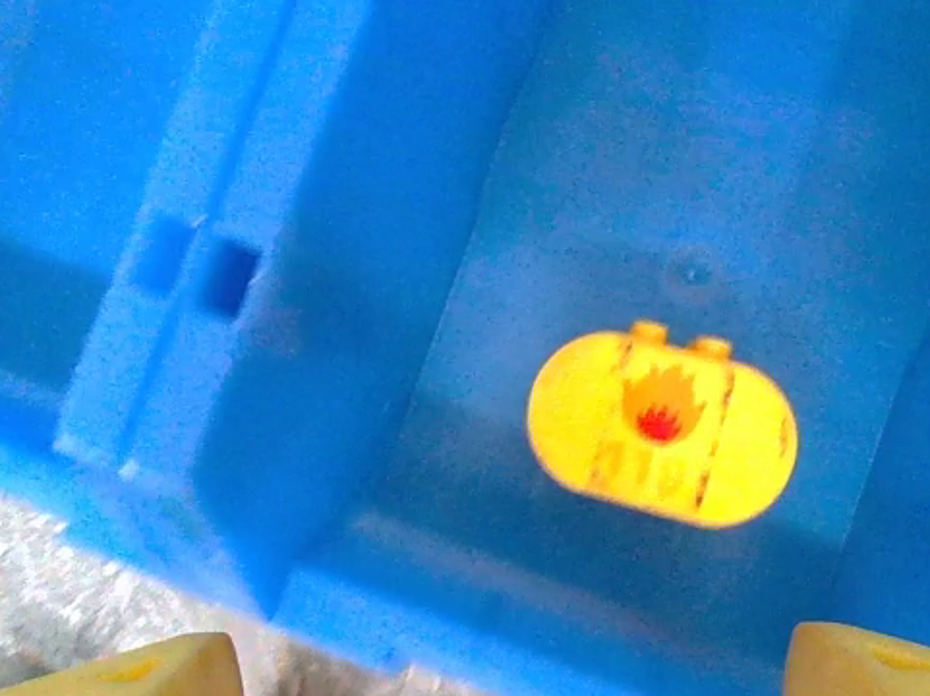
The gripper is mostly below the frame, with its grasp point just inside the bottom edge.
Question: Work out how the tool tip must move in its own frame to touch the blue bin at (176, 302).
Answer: 0.049 metres to the left; 0.035 metres up; 0.034 metres forward

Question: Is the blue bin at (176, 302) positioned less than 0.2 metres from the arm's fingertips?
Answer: yes

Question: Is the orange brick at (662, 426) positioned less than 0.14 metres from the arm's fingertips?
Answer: yes

